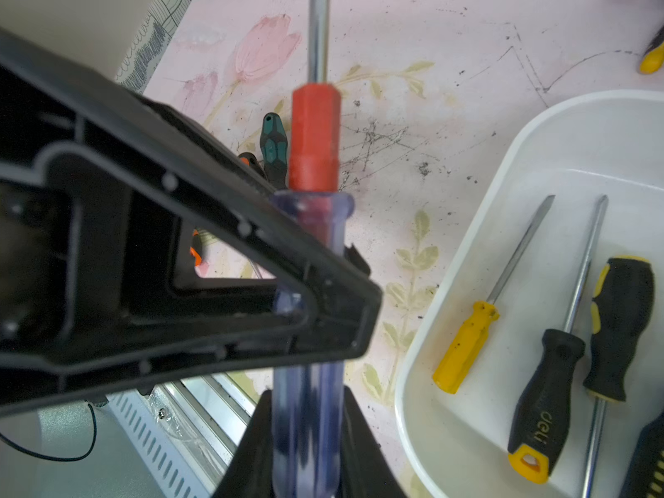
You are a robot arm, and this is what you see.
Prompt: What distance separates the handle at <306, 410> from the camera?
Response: Approximately 6.8 cm.

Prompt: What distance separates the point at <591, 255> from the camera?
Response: Approximately 22.0 cm.

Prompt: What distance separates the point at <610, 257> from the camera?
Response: Approximately 20.5 cm.

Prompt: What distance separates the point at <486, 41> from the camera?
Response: Approximately 29.0 cm.

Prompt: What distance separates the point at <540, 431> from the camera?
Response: Approximately 18.7 cm.

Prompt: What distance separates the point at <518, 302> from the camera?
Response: Approximately 22.9 cm.

